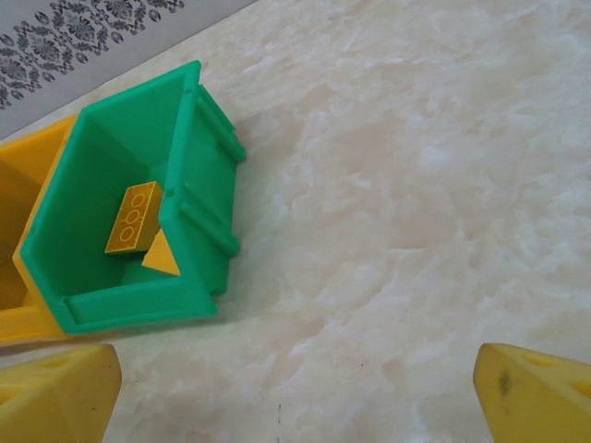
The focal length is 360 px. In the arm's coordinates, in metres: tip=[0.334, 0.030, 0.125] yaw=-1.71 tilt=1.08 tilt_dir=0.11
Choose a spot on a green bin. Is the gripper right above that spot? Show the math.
Green bin: pixel (138, 309)
Going straight down, the gripper lands at: (389, 408)
Offset right in the image ≈ -0.143 m
Offset up in the image ≈ 0.059 m
Image right, in the arm's axes = (cos(yaw), sin(yaw)) = (cos(-1.71), sin(-1.71)) = (-0.139, -0.990)
Image up, in the arm's axes = (-sin(yaw), cos(yaw)) = (0.990, -0.139)
Move = offset right · image right + offset up · image up = -0.143 · (-0.139, -0.990) + 0.059 · (0.990, -0.139) = (0.078, 0.133) m
Goal = tip + move = (0.334, 0.030) + (0.078, 0.133) = (0.412, 0.163) m
Length of the move = √(0.078² + 0.133²) = 0.154 m
Lined up (within 0.02 m)? 0.154 ≥ 0.02, so no
